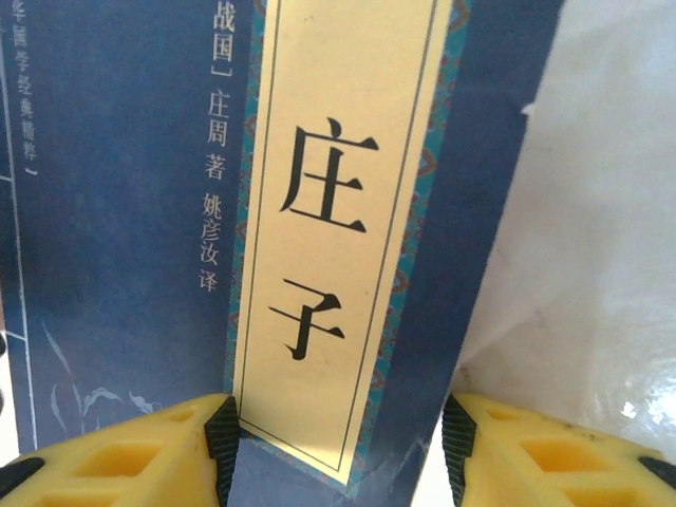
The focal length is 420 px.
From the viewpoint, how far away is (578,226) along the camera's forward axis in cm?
7.6

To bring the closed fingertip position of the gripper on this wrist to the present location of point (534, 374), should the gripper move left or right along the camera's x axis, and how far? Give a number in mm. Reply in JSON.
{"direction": "right", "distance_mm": 40}

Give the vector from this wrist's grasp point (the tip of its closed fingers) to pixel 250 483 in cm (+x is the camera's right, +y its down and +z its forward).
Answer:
(-2.2, 1.9, 0.6)

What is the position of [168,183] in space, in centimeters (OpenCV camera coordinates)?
(-3.5, -1.5, 8.4)

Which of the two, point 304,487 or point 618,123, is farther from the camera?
point 304,487

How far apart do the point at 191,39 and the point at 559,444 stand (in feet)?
0.312

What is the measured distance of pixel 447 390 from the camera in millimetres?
77

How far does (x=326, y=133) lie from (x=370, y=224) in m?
0.016

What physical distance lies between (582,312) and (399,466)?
0.047 metres

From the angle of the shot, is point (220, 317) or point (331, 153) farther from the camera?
point (220, 317)

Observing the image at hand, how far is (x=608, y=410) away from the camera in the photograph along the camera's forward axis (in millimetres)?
82

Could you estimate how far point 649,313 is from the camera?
0.075m

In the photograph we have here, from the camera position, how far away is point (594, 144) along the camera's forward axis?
0.072 m

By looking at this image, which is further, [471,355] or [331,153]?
[471,355]

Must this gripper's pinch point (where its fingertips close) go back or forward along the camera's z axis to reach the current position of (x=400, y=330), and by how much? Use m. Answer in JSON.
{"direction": "back", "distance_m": 0.022}

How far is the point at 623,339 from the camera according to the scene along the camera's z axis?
0.255 feet

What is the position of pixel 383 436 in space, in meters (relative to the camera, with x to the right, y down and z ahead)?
(0.009, 0.034, 0.080)

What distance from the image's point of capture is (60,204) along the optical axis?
0.101 meters

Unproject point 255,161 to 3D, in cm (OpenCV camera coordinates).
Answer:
(-1.5, -1.7, 7.4)

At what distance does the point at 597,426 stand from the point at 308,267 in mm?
67

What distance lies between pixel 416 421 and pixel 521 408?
0.085 ft

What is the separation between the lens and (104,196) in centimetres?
9.4

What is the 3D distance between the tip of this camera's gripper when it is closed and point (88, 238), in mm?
74

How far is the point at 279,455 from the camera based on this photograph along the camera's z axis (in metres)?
0.090

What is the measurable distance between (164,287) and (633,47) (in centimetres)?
10.0
